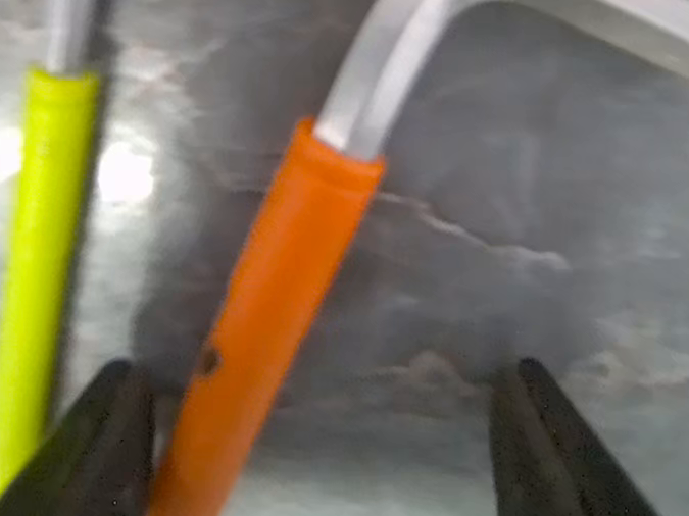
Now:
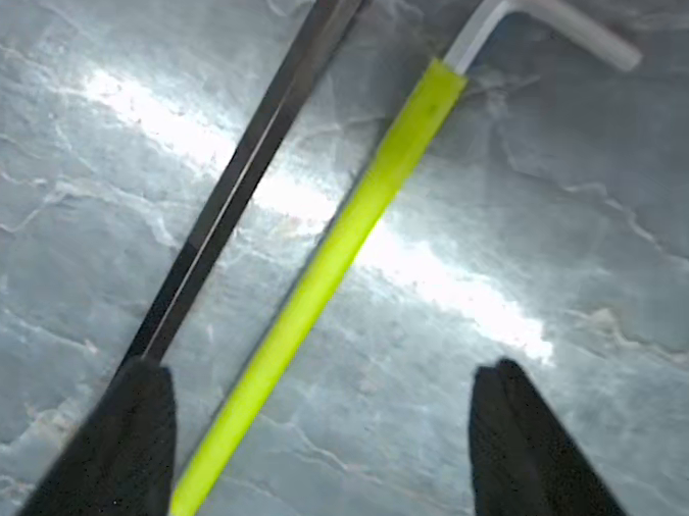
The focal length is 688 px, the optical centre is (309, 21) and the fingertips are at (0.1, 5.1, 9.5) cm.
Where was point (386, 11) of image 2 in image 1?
out of view
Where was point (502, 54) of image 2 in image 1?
[154, 22]
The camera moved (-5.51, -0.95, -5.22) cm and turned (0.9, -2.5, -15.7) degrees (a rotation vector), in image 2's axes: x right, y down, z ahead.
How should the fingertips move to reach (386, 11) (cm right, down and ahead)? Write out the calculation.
In image 1: out of view, so can't triangulate
Estimated depth ≈ 14.3 cm
Right of the camera = (x - centre x) × depth / focal length = (386 - 309) × 14.3 / 688 = 1.6 cm
Down from the camera = (y - centre y) × depth / focal length = (11 - 21) × 14.3 / 688 = -0.2 cm
From the fingertips = (right, down, depth) - fingertips = (1.6, -0.2, 14.3) - (0.1, 5.1, 9.5) = (1.5, -5.3, 4.8) cm
Would closing now pinch that exact spot? no
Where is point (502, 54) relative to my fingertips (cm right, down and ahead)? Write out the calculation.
In image 1: (154, 22)
Lens distortion: small
Without the rotation = (154, 22) rotated by (-0.9, 2.5, 15.7) degrees = (189, -5)
Disparity in x = 189 - 502 = -313 px
Pixels from centre = 189 - 309 = -120 px
Depth = (focal length × move right - pixels from centre × move ahead) / disparity = (688 × (-5.51) - (-120) × (-5.22)) / (-313) = (-3790.88 - 626.4) / (-313) = -4417.28 / (-313) = 14.1 cm
Right of the camera = (x - centre x) × depth / focal length = (502 - 309) × 14.1 / 688 = 4.0 cm
Down from the camera = (y - centre y) × depth / focal length = (54 - 21) × 14.1 / 688 = 0.7 cm
From the fingertips = (right, down, depth) - fingertips = (4.0, 0.7, 14.1) - (0.1, 5.1, 9.5) = (3.9, -4.4, 4.6) cm
Would closing now pinch that exact spot? no
